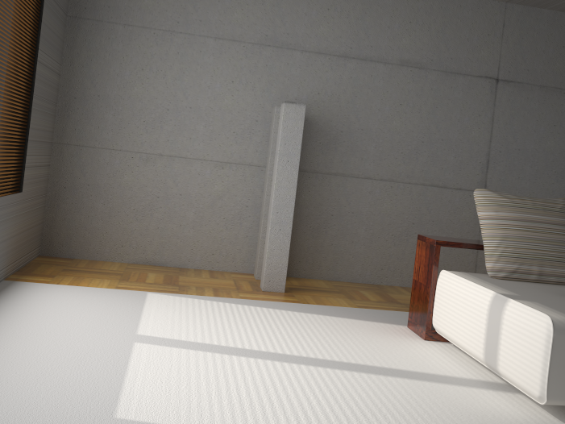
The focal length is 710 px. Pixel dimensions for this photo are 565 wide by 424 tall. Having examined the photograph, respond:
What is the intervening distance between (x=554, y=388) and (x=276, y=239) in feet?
10.6

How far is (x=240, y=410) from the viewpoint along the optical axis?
326cm

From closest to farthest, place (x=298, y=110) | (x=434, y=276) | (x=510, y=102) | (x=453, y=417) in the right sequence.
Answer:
(x=453, y=417), (x=434, y=276), (x=298, y=110), (x=510, y=102)

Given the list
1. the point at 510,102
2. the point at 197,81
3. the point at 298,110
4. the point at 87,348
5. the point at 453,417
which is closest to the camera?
the point at 453,417

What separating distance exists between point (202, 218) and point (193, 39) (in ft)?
5.83

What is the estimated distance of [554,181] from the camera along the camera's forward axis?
7662 mm

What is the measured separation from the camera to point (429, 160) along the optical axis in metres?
7.45

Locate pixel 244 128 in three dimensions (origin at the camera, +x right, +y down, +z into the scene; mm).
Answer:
(-379, -841, 7160)

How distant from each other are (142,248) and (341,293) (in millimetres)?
2012

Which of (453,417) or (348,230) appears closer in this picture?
(453,417)

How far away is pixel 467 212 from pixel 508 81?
4.84 ft

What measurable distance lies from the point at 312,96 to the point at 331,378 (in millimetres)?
3926

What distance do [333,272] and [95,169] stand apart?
2585 millimetres

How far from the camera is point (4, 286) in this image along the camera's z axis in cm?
540

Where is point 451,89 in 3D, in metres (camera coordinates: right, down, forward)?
(1.80, -1.30, 7.42)

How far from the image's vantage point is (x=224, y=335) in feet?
15.1

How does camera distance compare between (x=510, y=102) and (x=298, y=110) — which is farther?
(x=510, y=102)

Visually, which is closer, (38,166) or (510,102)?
(38,166)

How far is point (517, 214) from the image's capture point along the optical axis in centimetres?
494

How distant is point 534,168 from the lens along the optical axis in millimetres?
7614

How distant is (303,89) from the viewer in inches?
284

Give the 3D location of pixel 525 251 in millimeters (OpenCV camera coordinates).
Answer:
(1654, 267, 4798)

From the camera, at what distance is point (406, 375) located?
411 cm
